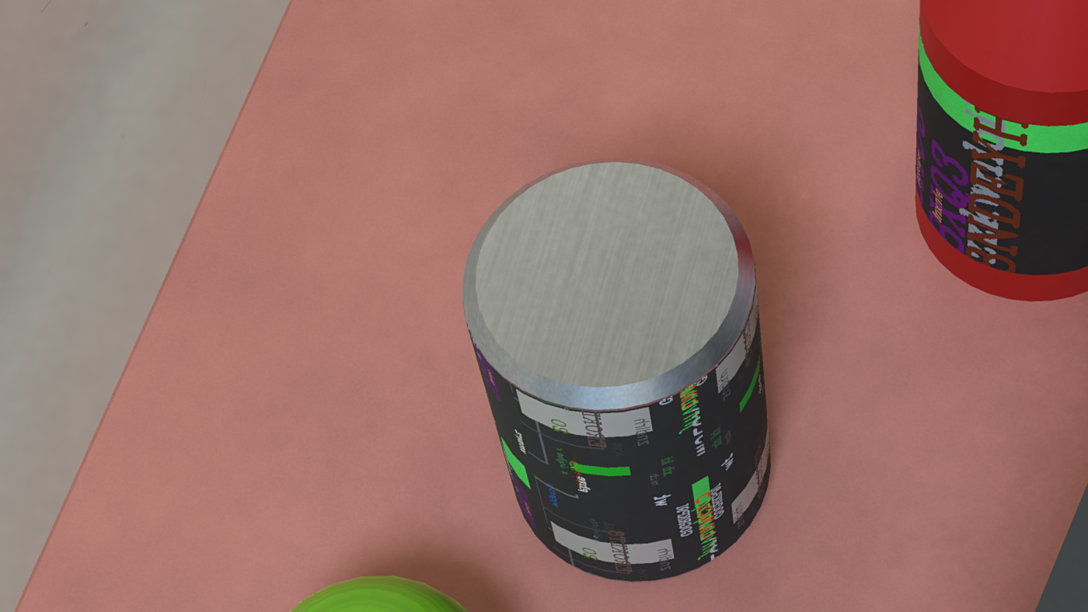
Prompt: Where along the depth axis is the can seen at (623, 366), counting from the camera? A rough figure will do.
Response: 23 in

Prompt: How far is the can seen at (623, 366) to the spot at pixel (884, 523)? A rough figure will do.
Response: 5 in

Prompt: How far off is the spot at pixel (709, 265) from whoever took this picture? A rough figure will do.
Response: 24 in

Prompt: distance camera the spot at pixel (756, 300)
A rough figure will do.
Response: 24 in

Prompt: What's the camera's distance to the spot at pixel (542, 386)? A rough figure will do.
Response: 24 in

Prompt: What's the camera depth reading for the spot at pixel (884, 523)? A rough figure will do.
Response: 27 in

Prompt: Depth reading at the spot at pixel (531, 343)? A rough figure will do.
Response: 24 in

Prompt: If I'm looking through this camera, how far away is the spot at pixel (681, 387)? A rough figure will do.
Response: 23 in

